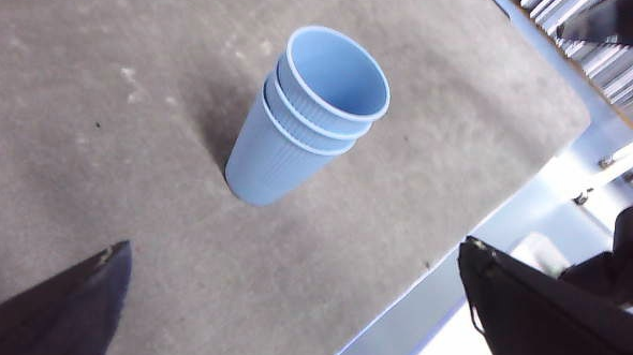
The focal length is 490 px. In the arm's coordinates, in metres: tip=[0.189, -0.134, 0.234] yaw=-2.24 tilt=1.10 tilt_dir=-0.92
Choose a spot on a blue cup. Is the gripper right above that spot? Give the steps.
Blue cup: pixel (322, 139)
Going straight down, the gripper lands: below the picture
Error right in the picture ≈ 0.072 m
Error up in the picture ≈ 0.155 m
Picture right, in the arm's axes = (cos(yaw), sin(yaw)) = (cos(-2.24), sin(-2.24)) = (-0.620, -0.784)
Picture up, in the arm's axes = (-sin(yaw), cos(yaw)) = (0.784, -0.620)
Move = error right × picture right + error up × picture up = 0.072 × (-0.620, -0.784) + 0.155 × (0.784, -0.620) = (0.077, -0.153) m
Goal = tip + move = (0.189, -0.134) + (0.077, -0.153) = (0.266, -0.287) m
Distance to move = √(0.077² + (-0.153)²) = 0.171 m
Lined up (within 0.02 m)? 0.171 ≥ 0.02, so no
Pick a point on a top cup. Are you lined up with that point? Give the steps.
Top cup: pixel (334, 83)
Going straight down, the gripper lands: below the picture
Error right in the picture ≈ 0.088 m
Error up in the picture ≈ 0.224 m
Picture right, in the arm's axes = (cos(yaw), sin(yaw)) = (cos(-2.24), sin(-2.24)) = (-0.620, -0.784)
Picture up, in the arm's axes = (-sin(yaw), cos(yaw)) = (0.784, -0.620)
Move = error right × picture right + error up × picture up = 0.088 × (-0.620, -0.784) + 0.224 × (0.784, -0.620) = (0.121, -0.208) m
Goal = tip + move = (0.189, -0.134) + (0.121, -0.208) = (0.310, -0.342) m
Distance to move = √(0.121² + (-0.208)²) = 0.241 m
Lined up (within 0.02 m)? 0.241 ≥ 0.02, so no
